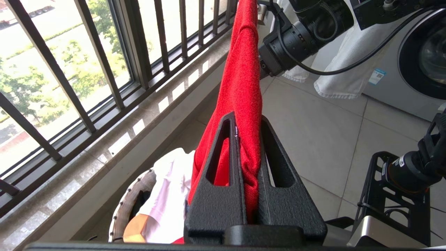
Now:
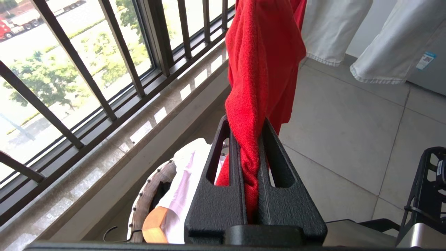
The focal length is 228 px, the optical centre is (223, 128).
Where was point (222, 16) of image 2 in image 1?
[198, 33]
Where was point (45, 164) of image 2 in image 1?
[20, 176]
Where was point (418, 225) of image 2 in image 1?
[367, 217]
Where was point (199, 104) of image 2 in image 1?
[177, 116]
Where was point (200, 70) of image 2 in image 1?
[178, 83]
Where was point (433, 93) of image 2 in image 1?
[386, 105]
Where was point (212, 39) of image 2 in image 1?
[189, 55]
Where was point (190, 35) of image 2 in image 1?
[168, 50]
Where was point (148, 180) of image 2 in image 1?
[129, 189]
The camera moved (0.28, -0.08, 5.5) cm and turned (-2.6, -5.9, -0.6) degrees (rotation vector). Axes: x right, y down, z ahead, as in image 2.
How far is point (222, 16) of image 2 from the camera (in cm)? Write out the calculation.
In image 1: (198, 33)
Lens distortion: small
Without the rotation = (198, 33) rotated by (2.6, 5.9, 0.6) degrees = (222, 21)
Disparity in y = 21 - 16 = 5 px, too small to triangulate
Depth by eye: about 99.4 cm
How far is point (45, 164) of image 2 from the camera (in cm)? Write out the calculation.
In image 1: (20, 176)
Lens distortion: small
Without the rotation = (20, 176) rotated by (2.6, 5.9, 0.6) degrees = (60, 160)
Disparity in x = 60 - 45 = 15 px
Pixels from centre = 60 - 223 = -163 px
Depth = (focal length * move right - pixels from centre * move ahead) / disparity = (228 * 0.28 - (-163) * 5.5) / 15 = (63.84 - (-896.5)) / 15 = 960.34 / 15 = 64.0 cm
